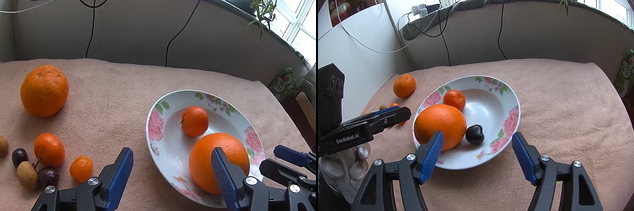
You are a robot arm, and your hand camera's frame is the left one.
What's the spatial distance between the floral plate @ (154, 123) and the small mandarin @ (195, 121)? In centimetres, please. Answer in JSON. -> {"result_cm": 5.0}
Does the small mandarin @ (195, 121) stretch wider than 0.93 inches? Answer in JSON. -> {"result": true}
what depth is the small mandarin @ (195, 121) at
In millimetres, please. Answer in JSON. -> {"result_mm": 196}
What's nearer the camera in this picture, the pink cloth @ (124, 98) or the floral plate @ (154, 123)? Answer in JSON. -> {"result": "floral plate"}
